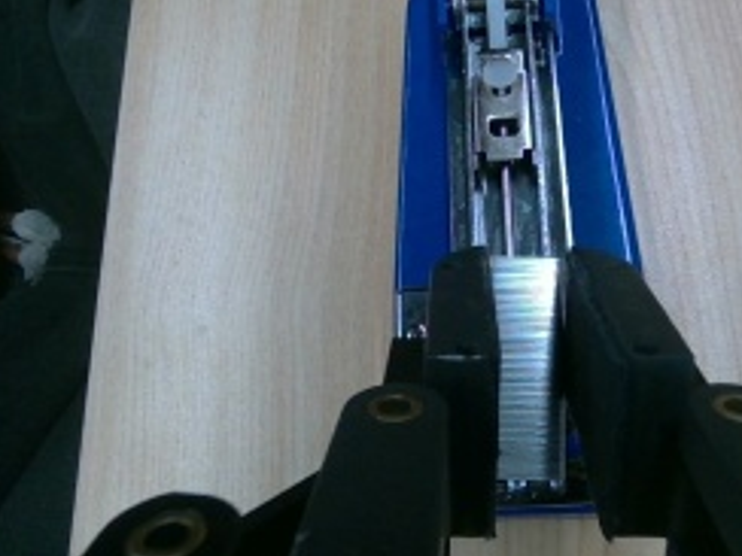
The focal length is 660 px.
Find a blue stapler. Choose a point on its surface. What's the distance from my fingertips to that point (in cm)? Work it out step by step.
Where the fingertips would meet: at (522, 299), depth ≈ 11.2 cm
Blue stapler: at (512, 189), depth ≈ 13.6 cm
Forward = object depth − fingertip depth = 13.6 − 11.2 = 2.4 cm
Right of the fingertips ≈ 0.0 cm
Down from the fingertips ≈ -2.1 cm
Distance = √(forward² + right² + down²) = √(2.4² + 0.0² + (-2.1)²) = 3.2 cm
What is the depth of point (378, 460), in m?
0.062
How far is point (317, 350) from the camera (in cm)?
16.2
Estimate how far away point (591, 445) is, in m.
0.085
